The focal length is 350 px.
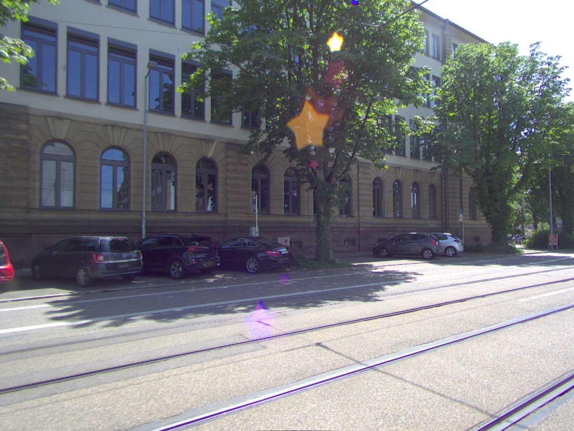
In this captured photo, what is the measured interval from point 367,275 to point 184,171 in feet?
37.9

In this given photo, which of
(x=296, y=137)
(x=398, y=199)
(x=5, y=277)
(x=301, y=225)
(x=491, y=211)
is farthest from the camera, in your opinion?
(x=398, y=199)

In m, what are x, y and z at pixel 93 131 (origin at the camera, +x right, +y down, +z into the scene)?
(-8.79, -3.67, 16.44)

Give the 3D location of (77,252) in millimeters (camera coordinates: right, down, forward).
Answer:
(-6444, 1093, 11107)

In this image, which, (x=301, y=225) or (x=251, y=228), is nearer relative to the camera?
(x=251, y=228)

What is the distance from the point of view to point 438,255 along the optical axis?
63.6ft

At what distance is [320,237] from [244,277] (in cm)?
561

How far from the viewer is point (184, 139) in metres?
18.7

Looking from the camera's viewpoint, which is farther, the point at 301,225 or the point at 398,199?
the point at 398,199

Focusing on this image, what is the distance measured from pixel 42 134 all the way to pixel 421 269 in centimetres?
1638

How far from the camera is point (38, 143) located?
1562 centimetres

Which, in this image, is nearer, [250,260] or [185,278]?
[185,278]

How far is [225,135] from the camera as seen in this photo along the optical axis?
65.2ft

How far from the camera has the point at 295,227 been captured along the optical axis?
2211cm

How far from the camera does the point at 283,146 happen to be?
18.6m

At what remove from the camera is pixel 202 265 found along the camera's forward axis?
1375 centimetres

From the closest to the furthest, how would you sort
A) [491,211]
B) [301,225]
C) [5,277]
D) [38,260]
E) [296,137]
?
[5,277]
[38,260]
[296,137]
[301,225]
[491,211]

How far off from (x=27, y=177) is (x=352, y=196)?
18.4 meters

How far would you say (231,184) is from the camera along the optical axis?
779 inches

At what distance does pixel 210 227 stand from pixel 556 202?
104 feet

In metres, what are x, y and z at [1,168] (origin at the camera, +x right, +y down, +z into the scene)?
(-11.36, -1.80, 14.51)

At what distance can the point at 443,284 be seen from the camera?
29.9 feet

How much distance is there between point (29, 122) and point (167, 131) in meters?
5.56
